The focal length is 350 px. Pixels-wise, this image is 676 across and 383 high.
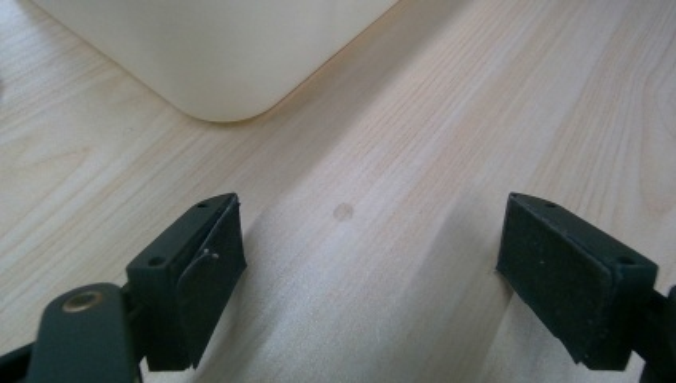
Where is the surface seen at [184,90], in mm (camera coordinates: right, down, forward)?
(-51, -34, 114)

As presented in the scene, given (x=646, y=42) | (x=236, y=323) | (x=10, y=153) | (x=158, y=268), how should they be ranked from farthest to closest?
(x=646, y=42) → (x=10, y=153) → (x=236, y=323) → (x=158, y=268)

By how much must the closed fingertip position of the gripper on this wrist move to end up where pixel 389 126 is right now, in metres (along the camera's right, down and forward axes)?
(0.010, -0.032, 0.016)

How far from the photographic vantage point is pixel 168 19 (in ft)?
0.294

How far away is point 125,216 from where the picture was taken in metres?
0.111

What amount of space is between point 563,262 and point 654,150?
10.0 centimetres

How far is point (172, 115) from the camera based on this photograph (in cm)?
13.0

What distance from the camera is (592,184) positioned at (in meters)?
0.119

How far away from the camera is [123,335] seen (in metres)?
0.052

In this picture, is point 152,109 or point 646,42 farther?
point 646,42

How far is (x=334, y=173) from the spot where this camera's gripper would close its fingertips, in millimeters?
19

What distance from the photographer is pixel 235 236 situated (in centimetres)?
8.7

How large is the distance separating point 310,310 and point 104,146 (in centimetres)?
9.4

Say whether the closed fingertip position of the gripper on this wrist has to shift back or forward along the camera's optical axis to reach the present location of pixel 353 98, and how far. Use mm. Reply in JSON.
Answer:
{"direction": "forward", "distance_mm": 22}

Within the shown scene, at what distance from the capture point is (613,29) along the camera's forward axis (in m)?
0.158

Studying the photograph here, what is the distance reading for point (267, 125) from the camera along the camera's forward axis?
0.128 metres

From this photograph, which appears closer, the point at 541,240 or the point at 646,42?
the point at 541,240

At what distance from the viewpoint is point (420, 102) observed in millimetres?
135

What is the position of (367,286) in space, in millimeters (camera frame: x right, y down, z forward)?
(9, 28, 101)

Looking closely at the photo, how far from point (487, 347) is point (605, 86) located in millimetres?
120

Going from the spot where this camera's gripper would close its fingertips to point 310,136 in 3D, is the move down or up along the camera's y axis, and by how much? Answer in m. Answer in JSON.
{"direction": "up", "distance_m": 0.028}

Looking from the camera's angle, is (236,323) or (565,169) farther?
(565,169)

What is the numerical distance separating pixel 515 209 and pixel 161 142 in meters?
0.116

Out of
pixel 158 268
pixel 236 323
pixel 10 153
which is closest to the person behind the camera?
pixel 158 268

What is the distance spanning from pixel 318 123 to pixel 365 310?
0.224 ft

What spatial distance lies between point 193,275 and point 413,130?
0.302 ft

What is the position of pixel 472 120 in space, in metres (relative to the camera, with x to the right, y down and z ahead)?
(0.051, -0.027, 0.131)
